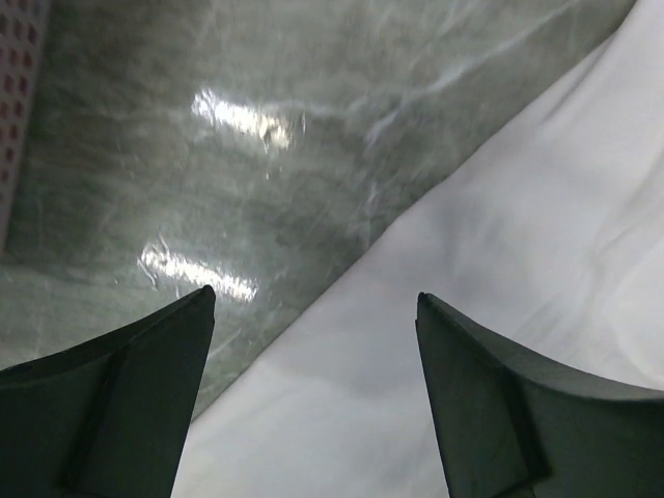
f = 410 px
For the spot at pixel <188, 457> versus the spot at pixel <656, 145>, the deeper object is the spot at pixel <188, 457>.
From the viewpoint of this photo, the white t-shirt at <498, 260> is 23 cm away.
The spot at pixel <18, 37> sits 16 cm from the camera.
Going straight from the spot at pixel <656, 145> to the spot at pixel <530, 121> covers 7 cm.
In terms of distance to the camera, between the spot at pixel <471, 439> and the spot at pixel <114, 34> the larger belongs to the spot at pixel <114, 34>.
